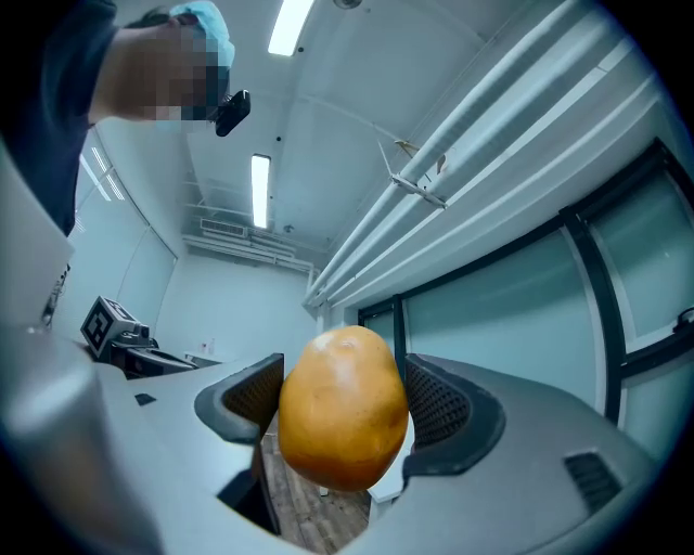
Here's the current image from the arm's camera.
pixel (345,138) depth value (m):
1.63
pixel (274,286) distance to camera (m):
3.40
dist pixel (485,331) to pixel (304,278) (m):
3.50
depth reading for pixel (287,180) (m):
2.18
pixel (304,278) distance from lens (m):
3.79
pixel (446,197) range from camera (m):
0.85
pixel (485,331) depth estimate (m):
0.95
